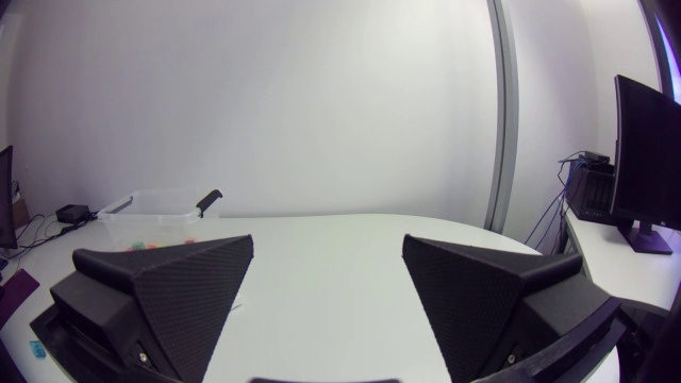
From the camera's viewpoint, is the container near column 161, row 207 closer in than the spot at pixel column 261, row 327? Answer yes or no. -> No
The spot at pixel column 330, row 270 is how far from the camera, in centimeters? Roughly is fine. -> Estimated at 51 centimeters.
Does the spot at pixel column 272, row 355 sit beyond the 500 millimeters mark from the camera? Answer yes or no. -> No
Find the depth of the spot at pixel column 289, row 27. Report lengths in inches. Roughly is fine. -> The spot at pixel column 289, row 27 sits about 26 inches away.
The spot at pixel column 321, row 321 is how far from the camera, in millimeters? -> About 360 millimeters from the camera.
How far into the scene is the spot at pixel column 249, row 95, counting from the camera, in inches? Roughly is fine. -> Close to 28 inches.
